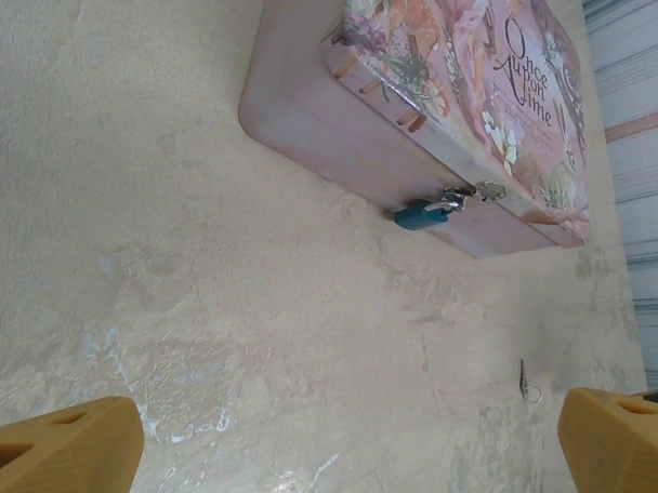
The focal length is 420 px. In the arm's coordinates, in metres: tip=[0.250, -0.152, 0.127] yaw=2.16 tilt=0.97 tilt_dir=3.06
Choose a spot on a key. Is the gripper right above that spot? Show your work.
Key: pixel (522, 378)
Going straight down, the gripper lands at: (161, 387)
Error right in the image ≈ 0.317 m
Error up in the image ≈ -0.003 m
Image right, in the arm's axes = (cos(yaw), sin(yaw)) = (cos(2.16), sin(2.16)) = (-0.556, 0.831)
Image up, in the arm's axes = (-sin(yaw), cos(yaw)) = (-0.831, -0.556)
Move = error right × image right + error up × image up = 0.317 × (-0.556, 0.831) + (-0.003) × (-0.831, -0.556) = (-0.174, 0.265) m
New position = tip + move = (0.250, -0.152) + (-0.174, 0.265) = (0.076, 0.113) m
Length of the move = √((-0.174)² + 0.265²) = 0.317 m
Lined up (within 0.02 m)? 0.317 ≥ 0.02, so no
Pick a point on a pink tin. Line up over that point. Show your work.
Pink tin: pixel (433, 97)
Going straight down, the gripper lands at: (161, 387)
Error right in the image ≈ 0.074 m
Error up in the image ≈ 0.126 m
Image right, in the arm's axes = (cos(yaw), sin(yaw)) = (cos(2.16), sin(2.16)) = (-0.556, 0.831)
Image up, in the arm's axes = (-sin(yaw), cos(yaw)) = (-0.831, -0.556)
Move = error right × image right + error up × image up = 0.074 × (-0.556, 0.831) + 0.126 × (-0.831, -0.556) = (-0.146, -0.009) m
New position = tip + move = (0.250, -0.152) + (-0.146, -0.009) = (0.104, -0.161) m
Length of the move = √((-0.146)² + (-0.009)²) = 0.146 m
Lined up before moving (within 0.02 m)? 0.146 ≥ 0.02, so no
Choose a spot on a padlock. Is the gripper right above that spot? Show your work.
Padlock: pixel (421, 214)
Going straight down, the gripper lands at: (161, 387)
Error right in the image ≈ 0.132 m
Error up in the image ≈ 0.098 m
Image right, in the arm's axes = (cos(yaw), sin(yaw)) = (cos(2.16), sin(2.16)) = (-0.556, 0.831)
Image up, in the arm's axes = (-sin(yaw), cos(yaw)) = (-0.831, -0.556)
Move = error right × image right + error up × image up = 0.132 × (-0.556, 0.831) + 0.098 × (-0.831, -0.556) = (-0.155, 0.055) m
New position = tip + move = (0.250, -0.152) + (-0.155, 0.055) = (0.095, -0.097) m
Length of the move = √((-0.155)² + 0.055²) = 0.164 m
Lined up (within 0.02 m)? 0.164 ≥ 0.02, so no
